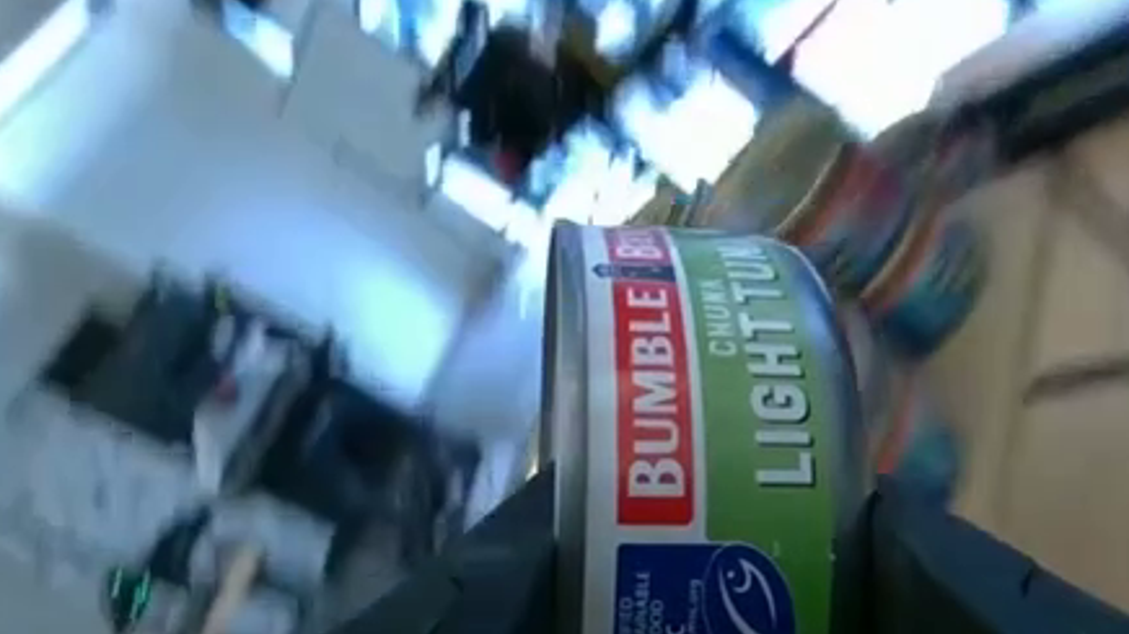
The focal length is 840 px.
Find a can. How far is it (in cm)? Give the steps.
Location: (700, 394)
Edges: (558, 513), (858, 513)
Apparent size = 858 − 558 = 300 px
Real size ≈ 3.1 cm
Depth = focal length × real size / apparent size = 840 × 3.1 / 300 = 8.7 cm
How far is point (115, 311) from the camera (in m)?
3.697
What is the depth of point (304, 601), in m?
2.881
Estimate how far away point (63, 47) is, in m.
3.682
